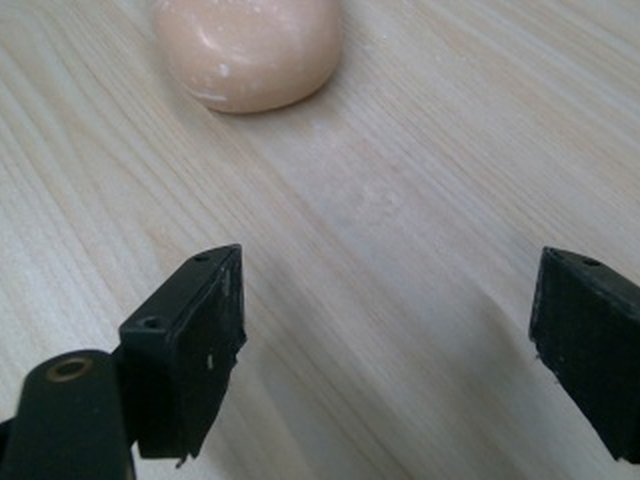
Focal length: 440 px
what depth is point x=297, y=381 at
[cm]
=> The camera is 11.1 cm from point x=297, y=381.
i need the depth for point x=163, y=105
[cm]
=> Maybe 14.3 cm.
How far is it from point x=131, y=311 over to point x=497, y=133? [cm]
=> Approximately 11.9 cm.
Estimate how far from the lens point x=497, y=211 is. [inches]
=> Its depth is about 4.8 in.
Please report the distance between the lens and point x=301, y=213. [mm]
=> The depth is 127 mm.
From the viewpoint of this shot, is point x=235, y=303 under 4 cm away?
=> No.
